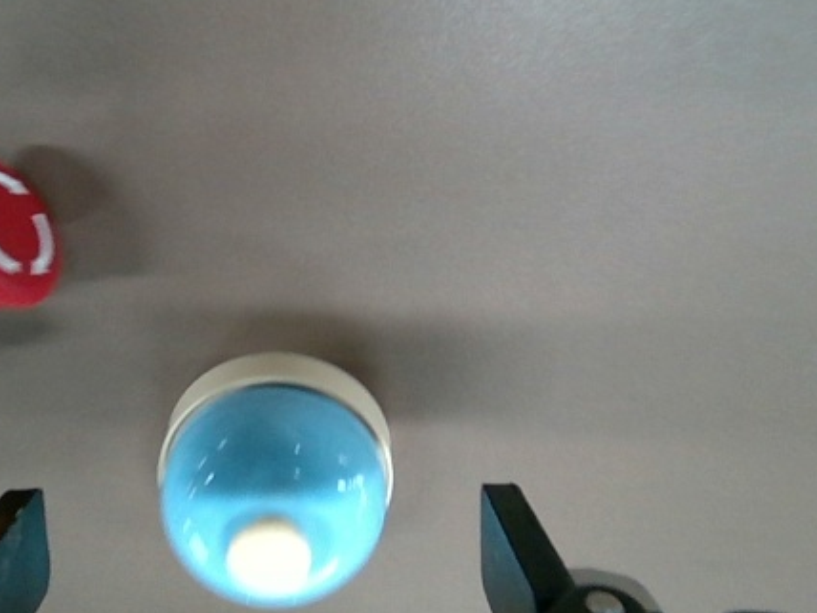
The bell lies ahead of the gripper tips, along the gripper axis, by 0.9 centimetres.
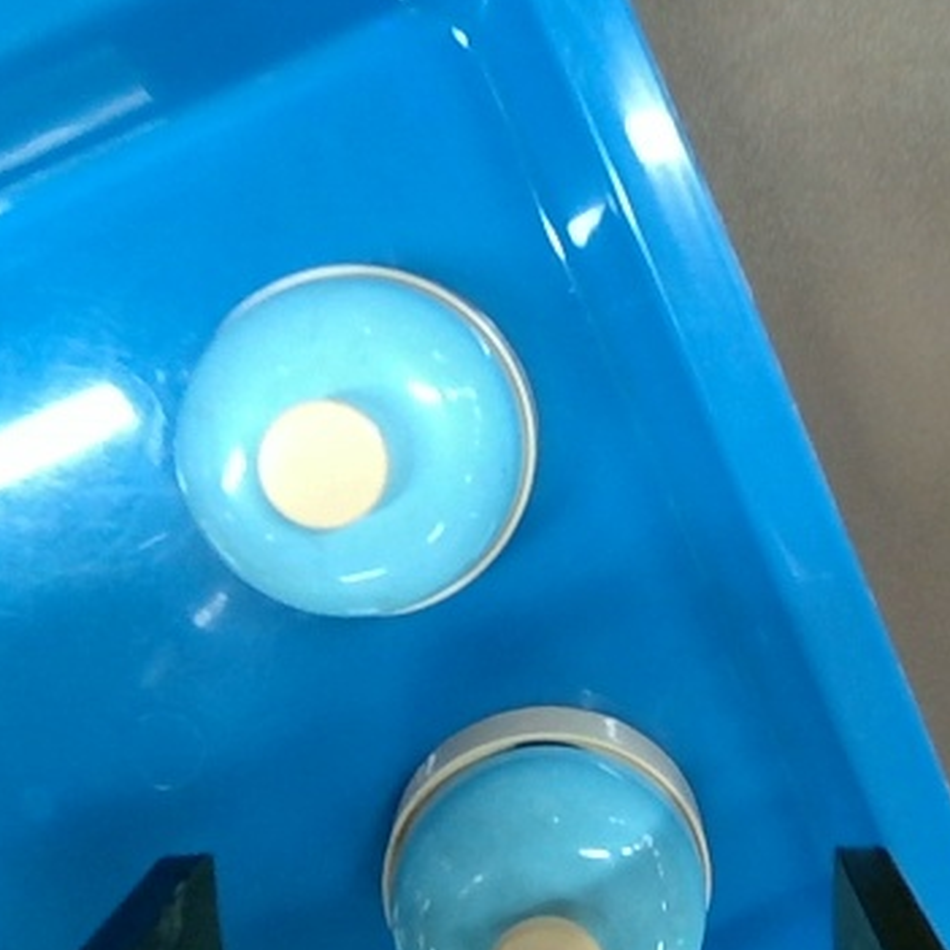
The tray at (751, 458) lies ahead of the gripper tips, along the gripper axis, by 1.6 centimetres.
